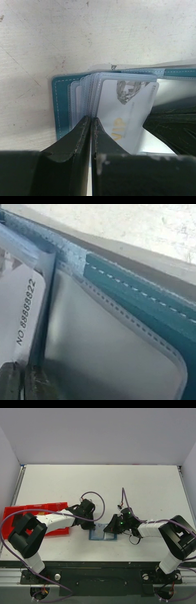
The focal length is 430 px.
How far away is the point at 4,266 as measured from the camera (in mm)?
139

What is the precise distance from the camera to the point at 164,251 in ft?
0.381

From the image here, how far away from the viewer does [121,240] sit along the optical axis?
0.123 metres

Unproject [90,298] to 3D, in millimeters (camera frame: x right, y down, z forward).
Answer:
(-3, -1, 127)

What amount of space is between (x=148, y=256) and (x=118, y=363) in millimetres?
31

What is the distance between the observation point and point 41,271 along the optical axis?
0.130 metres

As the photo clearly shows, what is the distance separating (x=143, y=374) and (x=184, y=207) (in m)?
0.045

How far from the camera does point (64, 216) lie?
0.133 metres

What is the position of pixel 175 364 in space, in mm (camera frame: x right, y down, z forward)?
(19, 16, 113)

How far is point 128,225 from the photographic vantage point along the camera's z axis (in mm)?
121

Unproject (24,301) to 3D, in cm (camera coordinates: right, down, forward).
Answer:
(-2.4, 0.0, 13.7)

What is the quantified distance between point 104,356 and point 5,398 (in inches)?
1.36

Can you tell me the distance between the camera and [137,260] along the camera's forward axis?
122mm

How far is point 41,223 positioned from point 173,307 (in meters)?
0.053

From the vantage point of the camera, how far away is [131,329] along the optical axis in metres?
0.120

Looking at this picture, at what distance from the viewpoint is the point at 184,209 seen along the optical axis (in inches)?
4.32
